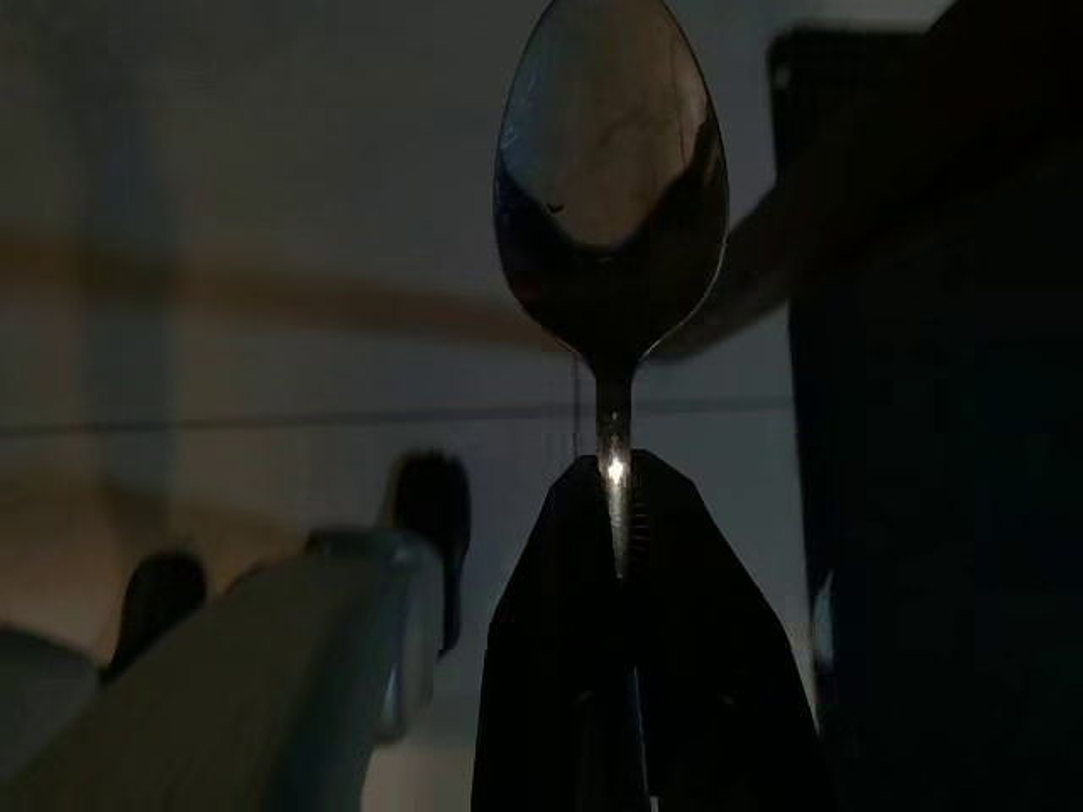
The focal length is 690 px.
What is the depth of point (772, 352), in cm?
67.1
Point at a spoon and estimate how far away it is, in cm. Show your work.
Pixel: (611, 186)
Edge pixels: (513, 291), (706, 291)
Apparent size = 706 - 513 = 193 px
True size: about 3.1 cm
Depth = focal length * true size / apparent size = 690 * 3.1 / 193 = 11.1 cm
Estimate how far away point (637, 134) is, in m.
0.11
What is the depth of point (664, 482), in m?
0.10
